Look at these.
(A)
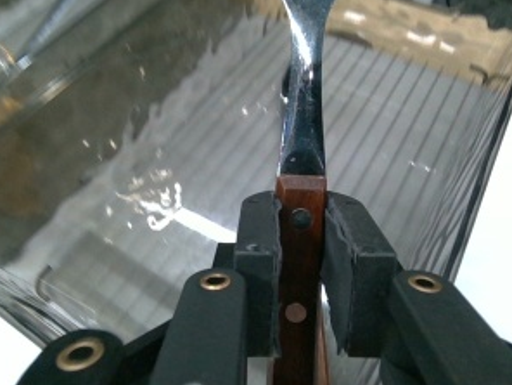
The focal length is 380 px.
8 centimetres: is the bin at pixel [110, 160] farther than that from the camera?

Yes.

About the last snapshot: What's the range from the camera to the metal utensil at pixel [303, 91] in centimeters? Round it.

9 centimetres.

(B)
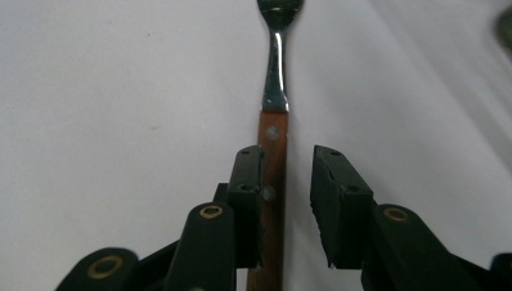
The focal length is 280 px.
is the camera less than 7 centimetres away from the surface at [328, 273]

No.

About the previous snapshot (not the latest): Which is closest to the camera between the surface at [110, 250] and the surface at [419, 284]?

The surface at [419, 284].

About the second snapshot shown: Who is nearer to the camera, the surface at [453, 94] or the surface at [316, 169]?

The surface at [316, 169].

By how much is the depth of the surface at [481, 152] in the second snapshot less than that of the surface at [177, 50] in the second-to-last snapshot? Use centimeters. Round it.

8 centimetres.

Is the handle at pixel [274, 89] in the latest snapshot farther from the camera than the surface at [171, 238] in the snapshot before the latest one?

No.

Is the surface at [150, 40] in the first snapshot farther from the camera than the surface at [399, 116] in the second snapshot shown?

Yes.

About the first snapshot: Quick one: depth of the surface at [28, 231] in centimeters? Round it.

19 centimetres.

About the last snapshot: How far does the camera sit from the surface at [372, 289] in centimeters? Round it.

7 centimetres.

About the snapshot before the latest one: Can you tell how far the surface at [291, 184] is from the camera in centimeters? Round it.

9 centimetres.

